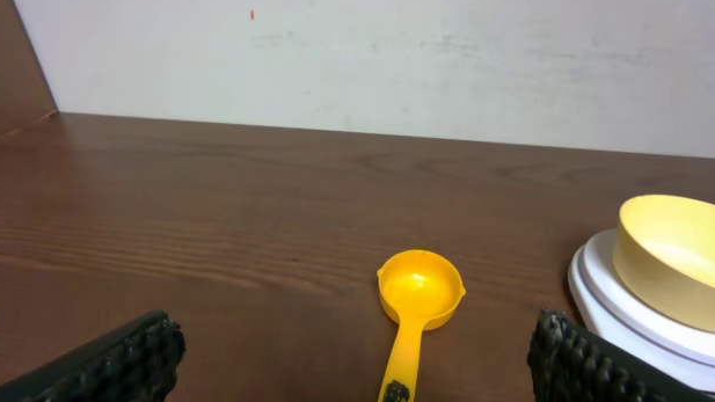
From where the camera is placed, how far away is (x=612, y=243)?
0.329 meters

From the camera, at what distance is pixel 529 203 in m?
0.453

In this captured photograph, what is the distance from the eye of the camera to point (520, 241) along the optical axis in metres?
0.391

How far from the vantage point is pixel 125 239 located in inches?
14.45

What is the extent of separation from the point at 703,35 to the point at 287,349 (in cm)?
64.9

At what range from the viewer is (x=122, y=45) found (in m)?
0.557

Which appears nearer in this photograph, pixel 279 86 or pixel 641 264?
pixel 641 264

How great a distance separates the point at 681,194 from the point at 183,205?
626 mm

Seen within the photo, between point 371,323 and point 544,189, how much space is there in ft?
1.045

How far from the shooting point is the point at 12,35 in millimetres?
540

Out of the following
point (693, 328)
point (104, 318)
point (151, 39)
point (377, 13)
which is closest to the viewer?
point (693, 328)

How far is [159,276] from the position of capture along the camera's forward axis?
0.329 metres

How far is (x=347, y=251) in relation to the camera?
366mm

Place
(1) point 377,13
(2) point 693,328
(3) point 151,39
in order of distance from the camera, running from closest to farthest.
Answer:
(2) point 693,328, (1) point 377,13, (3) point 151,39

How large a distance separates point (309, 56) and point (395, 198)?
255 millimetres

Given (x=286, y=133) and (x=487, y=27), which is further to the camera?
(x=286, y=133)

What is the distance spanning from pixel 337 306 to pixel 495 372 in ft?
0.418

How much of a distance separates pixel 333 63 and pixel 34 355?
1.519ft

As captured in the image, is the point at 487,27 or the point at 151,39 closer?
the point at 487,27

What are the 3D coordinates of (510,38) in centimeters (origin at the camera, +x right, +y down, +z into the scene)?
(21.0, -22.3, 51.4)

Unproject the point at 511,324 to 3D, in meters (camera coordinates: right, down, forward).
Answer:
(0.124, 0.099, 0.299)

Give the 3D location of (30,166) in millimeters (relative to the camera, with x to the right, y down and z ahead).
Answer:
(-418, -44, 479)

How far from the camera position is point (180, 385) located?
0.811 feet
